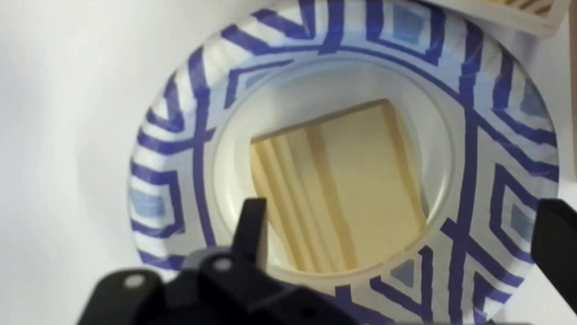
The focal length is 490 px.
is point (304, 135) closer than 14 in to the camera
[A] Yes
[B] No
[A]
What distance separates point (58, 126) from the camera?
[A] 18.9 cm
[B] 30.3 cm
[A]
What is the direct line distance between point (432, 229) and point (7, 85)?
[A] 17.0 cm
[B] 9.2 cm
[A]
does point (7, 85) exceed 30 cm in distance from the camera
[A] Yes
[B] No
[B]
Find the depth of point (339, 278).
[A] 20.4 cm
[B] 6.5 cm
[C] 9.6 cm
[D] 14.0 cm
[A]
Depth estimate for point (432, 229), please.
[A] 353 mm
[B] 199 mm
[B]
